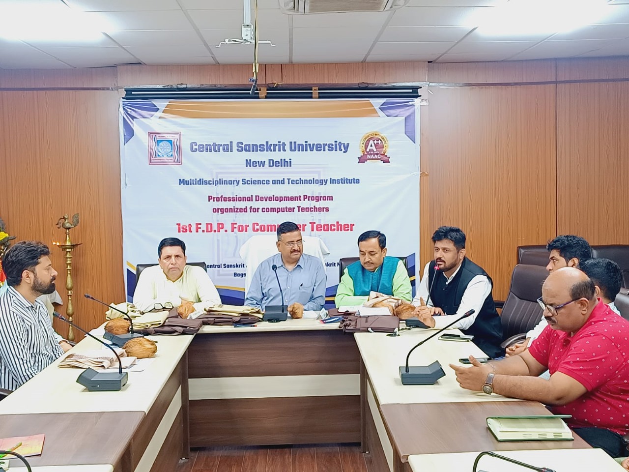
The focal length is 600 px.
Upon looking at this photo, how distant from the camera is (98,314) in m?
5.64

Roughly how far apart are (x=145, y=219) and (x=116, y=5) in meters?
2.23

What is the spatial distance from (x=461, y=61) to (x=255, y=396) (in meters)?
3.61

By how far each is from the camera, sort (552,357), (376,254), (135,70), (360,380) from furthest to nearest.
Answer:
(135,70), (376,254), (360,380), (552,357)

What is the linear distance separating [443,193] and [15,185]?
13.0ft

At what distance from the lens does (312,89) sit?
5.50 meters

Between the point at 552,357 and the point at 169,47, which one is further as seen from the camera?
the point at 169,47

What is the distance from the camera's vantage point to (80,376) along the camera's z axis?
2.38m

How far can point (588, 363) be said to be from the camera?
2.12 meters

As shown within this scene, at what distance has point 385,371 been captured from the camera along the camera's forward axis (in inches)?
102

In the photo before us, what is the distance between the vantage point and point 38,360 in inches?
120

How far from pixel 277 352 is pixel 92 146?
305 cm

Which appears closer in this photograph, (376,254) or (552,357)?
(552,357)

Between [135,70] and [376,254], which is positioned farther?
[135,70]

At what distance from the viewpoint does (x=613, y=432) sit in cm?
214

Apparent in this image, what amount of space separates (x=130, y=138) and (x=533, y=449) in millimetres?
4605

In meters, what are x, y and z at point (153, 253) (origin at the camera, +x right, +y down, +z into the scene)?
(-1.48, 0.16, 5.50)

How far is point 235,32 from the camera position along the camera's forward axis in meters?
4.34

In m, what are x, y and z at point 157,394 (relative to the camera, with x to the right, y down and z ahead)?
(-0.62, 0.62, 2.35)

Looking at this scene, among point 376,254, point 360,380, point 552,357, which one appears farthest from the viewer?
point 376,254

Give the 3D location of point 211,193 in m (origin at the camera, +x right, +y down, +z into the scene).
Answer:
(-0.95, -0.39, 5.52)

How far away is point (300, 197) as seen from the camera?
219 inches

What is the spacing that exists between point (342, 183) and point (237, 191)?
974 mm
